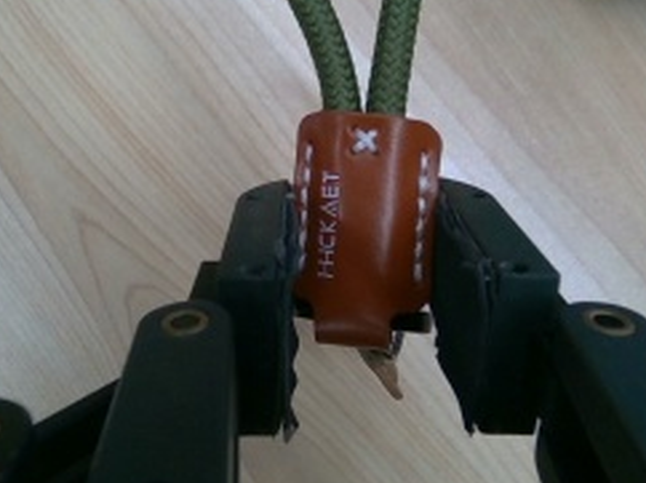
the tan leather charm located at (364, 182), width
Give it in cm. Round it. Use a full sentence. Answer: From the image, the width of the tan leather charm located at (364, 182) is estimated at 2cm.
